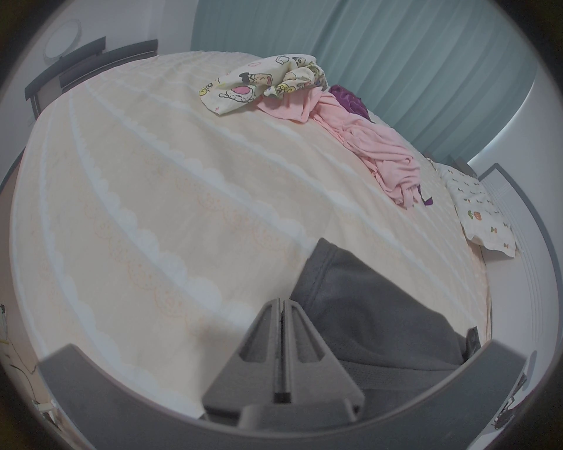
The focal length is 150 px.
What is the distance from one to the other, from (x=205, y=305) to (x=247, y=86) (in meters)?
0.29

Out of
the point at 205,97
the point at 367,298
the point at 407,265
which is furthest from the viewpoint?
the point at 205,97

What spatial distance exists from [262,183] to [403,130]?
152.1 cm

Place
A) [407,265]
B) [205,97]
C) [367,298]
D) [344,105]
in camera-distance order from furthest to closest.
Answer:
[344,105] → [205,97] → [407,265] → [367,298]

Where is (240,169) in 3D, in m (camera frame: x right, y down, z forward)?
(-0.041, -0.056, 0.146)

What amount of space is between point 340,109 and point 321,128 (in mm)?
60

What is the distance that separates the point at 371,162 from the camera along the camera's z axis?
24.4 cm

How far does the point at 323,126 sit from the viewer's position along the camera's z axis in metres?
0.27

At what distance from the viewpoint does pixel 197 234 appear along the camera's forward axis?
10.5cm

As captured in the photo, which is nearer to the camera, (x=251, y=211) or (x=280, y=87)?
(x=251, y=211)

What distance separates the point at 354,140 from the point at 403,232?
0.596ft

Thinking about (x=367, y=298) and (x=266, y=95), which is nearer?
(x=367, y=298)

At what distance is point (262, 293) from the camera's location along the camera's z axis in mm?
101

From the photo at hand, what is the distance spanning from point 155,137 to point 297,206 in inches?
7.31

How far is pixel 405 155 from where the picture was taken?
0.675 feet

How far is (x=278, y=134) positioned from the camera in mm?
203

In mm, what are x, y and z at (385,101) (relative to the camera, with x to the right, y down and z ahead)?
(837, -995, 849)

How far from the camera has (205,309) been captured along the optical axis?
0.09 metres

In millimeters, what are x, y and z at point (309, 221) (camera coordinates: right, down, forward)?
(27, -4, 141)

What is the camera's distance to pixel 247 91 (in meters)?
0.19

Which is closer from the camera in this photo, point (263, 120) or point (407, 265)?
point (407, 265)

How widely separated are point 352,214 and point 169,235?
0.18 m

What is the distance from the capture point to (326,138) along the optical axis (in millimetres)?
247
